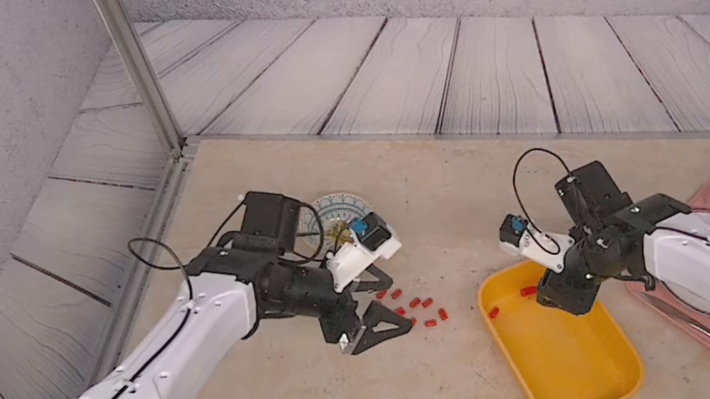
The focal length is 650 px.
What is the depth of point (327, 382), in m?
0.927
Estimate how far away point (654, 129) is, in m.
1.268
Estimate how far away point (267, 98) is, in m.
1.211
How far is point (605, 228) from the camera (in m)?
0.680
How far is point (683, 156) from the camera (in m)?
1.210
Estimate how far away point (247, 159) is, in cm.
121.5
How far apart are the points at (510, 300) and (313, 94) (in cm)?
52.9
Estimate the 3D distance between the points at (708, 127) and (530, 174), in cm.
38.2
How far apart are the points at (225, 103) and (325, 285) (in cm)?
60.9
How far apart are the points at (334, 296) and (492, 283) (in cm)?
29.7
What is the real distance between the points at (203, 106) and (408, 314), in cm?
57.0
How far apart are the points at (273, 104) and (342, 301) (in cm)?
59.7
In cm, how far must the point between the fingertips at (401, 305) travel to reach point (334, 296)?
10.6
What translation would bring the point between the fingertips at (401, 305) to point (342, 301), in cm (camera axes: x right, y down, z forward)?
-6.0, -2.0, -8.7
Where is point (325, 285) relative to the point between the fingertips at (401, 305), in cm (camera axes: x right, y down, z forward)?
-8.1, -3.7, -7.8
